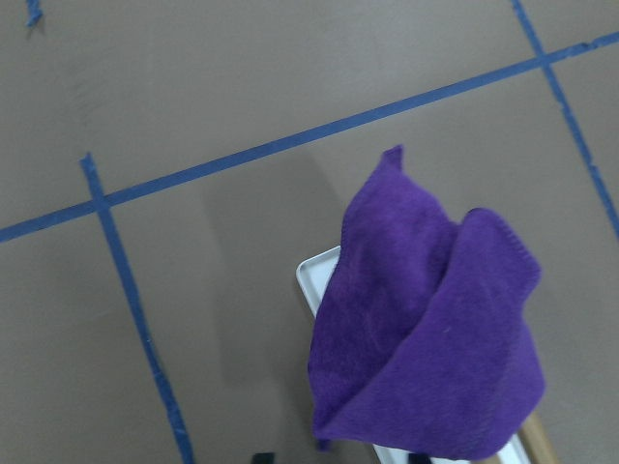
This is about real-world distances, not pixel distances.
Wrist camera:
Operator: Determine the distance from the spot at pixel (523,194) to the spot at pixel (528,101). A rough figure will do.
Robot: 0.09 m
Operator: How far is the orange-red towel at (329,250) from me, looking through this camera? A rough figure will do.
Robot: Not in the image
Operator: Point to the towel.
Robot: (426,339)
